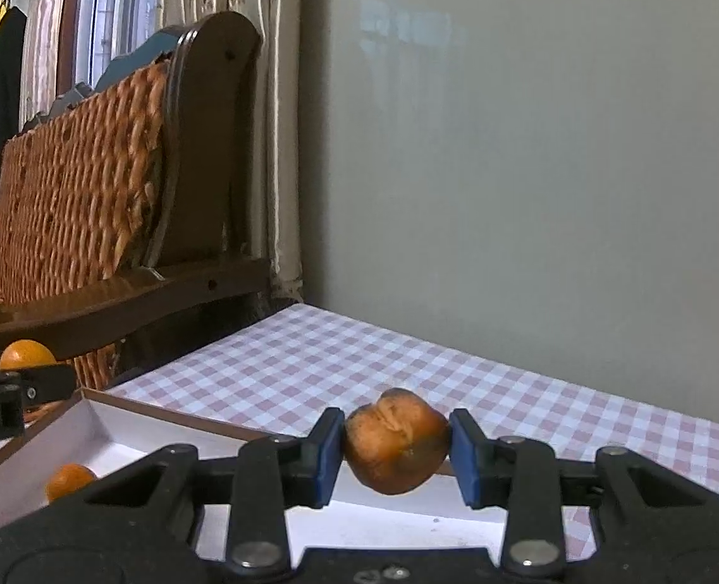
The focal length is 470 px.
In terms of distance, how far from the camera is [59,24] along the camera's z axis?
1.30 meters

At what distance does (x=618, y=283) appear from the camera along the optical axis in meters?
0.40

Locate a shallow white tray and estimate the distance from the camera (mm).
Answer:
(111,428), 313 mm

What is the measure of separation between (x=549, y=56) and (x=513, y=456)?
422 millimetres

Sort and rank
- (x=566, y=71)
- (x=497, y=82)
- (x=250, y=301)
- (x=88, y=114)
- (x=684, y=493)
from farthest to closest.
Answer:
(x=88, y=114) → (x=250, y=301) → (x=497, y=82) → (x=566, y=71) → (x=684, y=493)

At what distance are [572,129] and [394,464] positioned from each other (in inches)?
15.29

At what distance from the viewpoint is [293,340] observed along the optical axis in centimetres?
51.1

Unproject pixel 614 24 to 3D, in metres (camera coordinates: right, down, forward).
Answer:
(0.229, -0.251, 0.336)

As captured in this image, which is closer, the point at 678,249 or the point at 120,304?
the point at 678,249

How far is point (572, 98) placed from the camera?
0.39 meters

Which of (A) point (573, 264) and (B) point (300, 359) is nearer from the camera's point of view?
(A) point (573, 264)

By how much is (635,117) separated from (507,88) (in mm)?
132

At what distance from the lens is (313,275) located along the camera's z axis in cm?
66.6

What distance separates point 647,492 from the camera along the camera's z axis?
0.07 metres

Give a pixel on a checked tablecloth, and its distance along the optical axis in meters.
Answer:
(344, 359), 0.470 meters

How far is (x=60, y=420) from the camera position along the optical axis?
0.28 metres

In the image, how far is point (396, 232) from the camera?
0.56 meters

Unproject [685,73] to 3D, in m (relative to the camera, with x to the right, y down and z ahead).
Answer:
(0.281, -0.197, 0.307)

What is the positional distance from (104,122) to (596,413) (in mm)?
773
